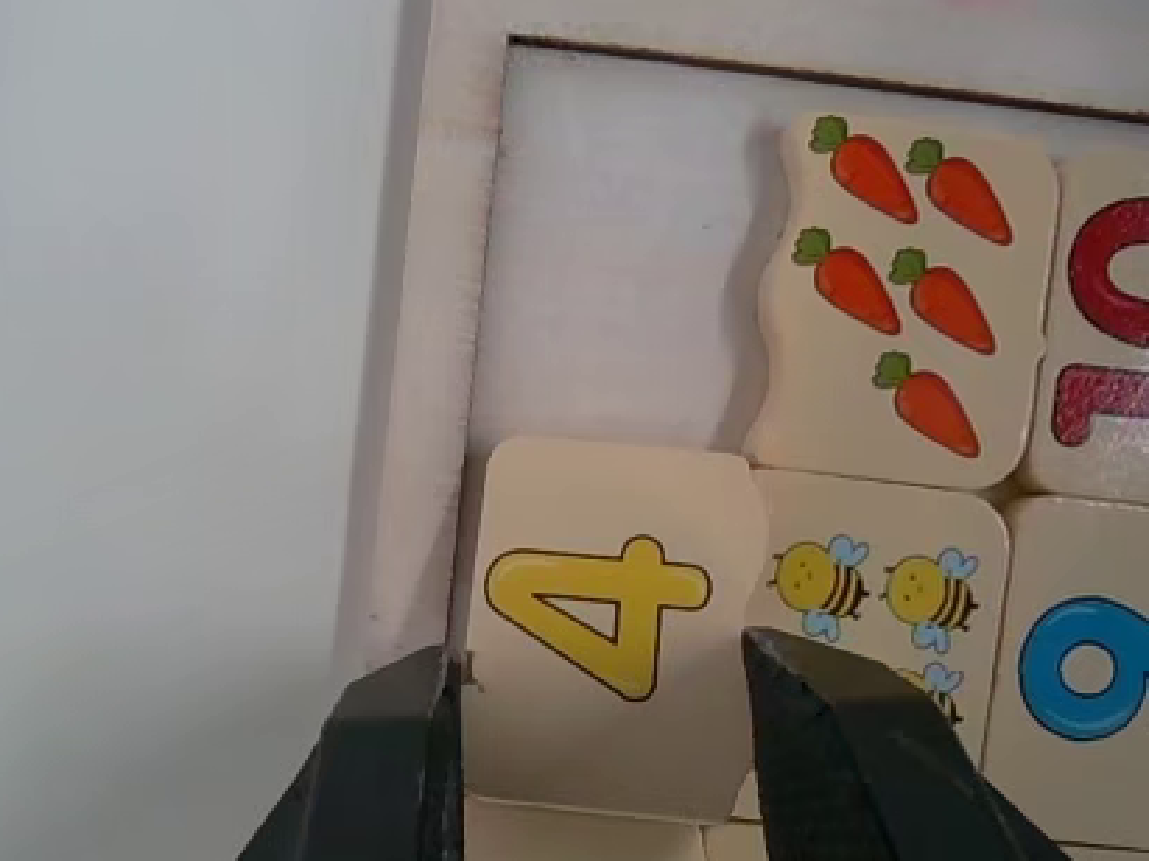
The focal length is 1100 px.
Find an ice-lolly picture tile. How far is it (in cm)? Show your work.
Position in the image: (622, 557)
Edge pixels: (599, 808), (627, 448)
Size in the image = √((627 − 599)² + (808 − 448)²) = 361 px
Real size ≈ 3.4 cm
Distance from the camera = focal length × real size / size in the image = 1100 × 3.4 / 361 = 10.4 cm
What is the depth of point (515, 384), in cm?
11.1
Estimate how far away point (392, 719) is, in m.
0.08
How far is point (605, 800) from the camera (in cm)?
10.4
